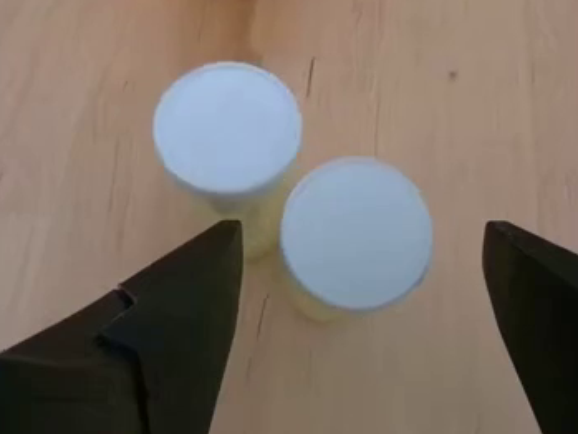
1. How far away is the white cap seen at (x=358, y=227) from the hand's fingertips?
About 0.019 m
